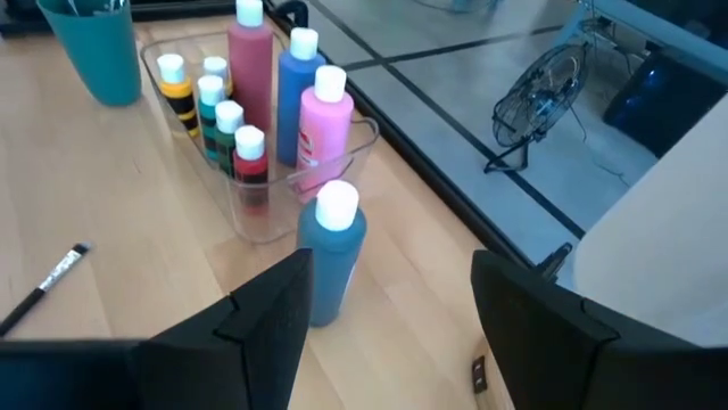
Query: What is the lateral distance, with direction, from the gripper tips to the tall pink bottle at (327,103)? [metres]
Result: 0.043 m to the left
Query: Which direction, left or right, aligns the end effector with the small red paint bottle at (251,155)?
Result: Left
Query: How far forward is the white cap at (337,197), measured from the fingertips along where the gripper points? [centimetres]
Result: 13.1 cm
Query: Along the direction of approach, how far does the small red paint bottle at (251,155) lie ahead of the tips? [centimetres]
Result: 25.4 cm
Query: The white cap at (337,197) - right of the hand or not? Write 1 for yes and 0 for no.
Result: 0
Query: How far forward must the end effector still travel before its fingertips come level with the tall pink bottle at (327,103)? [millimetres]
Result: 252 mm
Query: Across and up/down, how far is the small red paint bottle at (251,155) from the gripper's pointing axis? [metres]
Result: 0.117 m to the left; 0.027 m down
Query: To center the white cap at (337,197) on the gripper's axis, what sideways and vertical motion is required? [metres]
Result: 0.027 m to the left; 0.026 m down
